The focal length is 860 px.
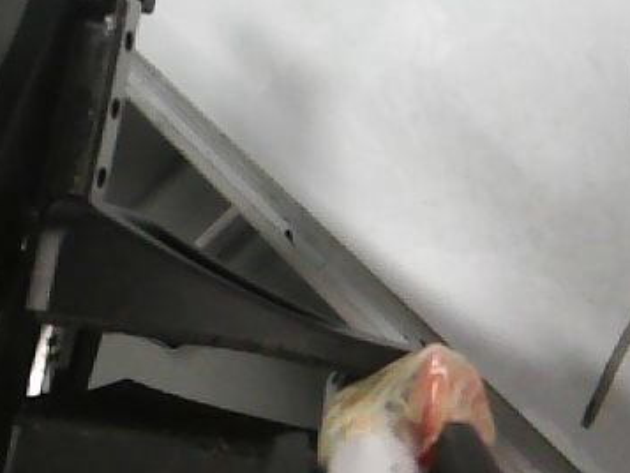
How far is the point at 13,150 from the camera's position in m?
0.179

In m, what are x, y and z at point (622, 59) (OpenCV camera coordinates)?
(0.065, -0.037, 0.181)

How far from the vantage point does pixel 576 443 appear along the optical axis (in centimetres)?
21.7

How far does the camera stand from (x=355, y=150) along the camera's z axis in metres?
0.254

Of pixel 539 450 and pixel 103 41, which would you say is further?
pixel 539 450

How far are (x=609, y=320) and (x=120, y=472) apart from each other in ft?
0.378

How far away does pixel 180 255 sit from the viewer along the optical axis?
17.6 centimetres

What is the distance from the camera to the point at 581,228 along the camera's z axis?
20.0 centimetres

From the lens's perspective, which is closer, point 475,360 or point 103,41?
point 103,41

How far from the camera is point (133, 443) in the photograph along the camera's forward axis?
0.162 meters

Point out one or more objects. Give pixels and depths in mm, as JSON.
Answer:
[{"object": "whiteboard", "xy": [410, 13], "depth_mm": 221}]

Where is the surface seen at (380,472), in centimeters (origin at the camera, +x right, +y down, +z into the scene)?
(0.8, 2.9, 10.6)

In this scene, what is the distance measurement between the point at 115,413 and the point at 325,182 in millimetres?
121

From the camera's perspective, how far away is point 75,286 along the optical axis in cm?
16.8

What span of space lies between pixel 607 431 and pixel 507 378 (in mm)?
31

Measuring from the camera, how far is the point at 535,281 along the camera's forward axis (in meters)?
0.215

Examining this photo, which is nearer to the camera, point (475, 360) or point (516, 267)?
point (516, 267)

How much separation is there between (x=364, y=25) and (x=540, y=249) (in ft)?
0.255
